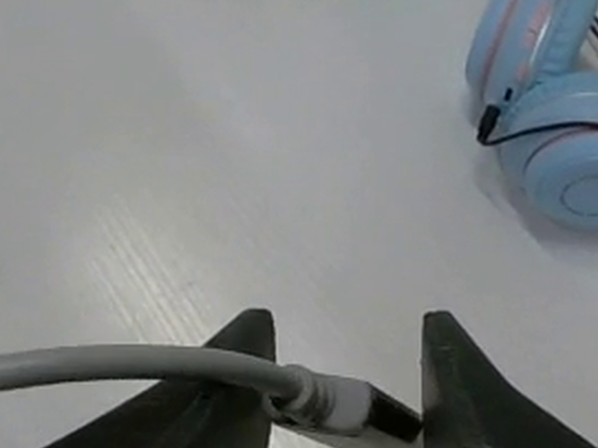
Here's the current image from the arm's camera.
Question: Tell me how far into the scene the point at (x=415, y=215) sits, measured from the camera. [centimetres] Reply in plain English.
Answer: The point at (x=415, y=215) appears at a camera distance of 46.5 cm.

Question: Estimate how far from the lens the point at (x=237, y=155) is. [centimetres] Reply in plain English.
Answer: Measured from the camera, the point at (x=237, y=155) is 48.4 cm away.

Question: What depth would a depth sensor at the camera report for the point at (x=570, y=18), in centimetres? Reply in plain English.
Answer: From the lens, the point at (x=570, y=18) is about 42.7 cm away.

